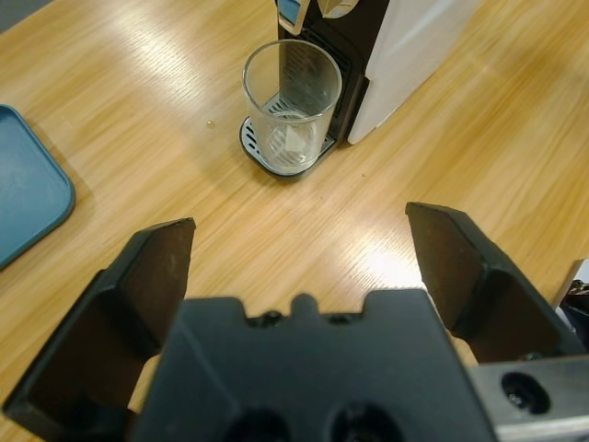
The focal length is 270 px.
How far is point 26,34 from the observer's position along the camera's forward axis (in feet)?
1.028

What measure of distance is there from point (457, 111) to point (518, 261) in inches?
7.52

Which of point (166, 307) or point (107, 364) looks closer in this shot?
point (107, 364)

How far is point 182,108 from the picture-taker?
30.8 cm

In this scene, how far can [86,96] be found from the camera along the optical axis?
11.87 inches

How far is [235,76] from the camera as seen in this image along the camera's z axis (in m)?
0.324

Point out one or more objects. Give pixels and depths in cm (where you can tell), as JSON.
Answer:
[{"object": "clear glass tumbler", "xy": [292, 102]}, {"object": "blue tray", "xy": [23, 193], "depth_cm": 26.8}, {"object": "drip tray", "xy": [268, 159], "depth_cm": 25.9}]

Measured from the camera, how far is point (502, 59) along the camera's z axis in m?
0.366

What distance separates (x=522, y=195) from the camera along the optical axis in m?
0.316

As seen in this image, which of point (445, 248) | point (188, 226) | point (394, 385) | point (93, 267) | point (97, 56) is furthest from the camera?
point (97, 56)

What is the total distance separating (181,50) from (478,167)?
380mm

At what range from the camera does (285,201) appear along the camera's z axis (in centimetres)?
29.2

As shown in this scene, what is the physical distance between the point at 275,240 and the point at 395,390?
24.3cm

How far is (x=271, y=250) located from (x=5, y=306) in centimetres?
25.0

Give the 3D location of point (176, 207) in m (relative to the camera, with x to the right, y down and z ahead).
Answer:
(-0.128, -0.032, 0.280)

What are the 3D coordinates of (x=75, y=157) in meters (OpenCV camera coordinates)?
(-0.237, -0.086, 0.284)

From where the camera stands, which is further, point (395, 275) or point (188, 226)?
point (395, 275)

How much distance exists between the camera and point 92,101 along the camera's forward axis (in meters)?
0.300
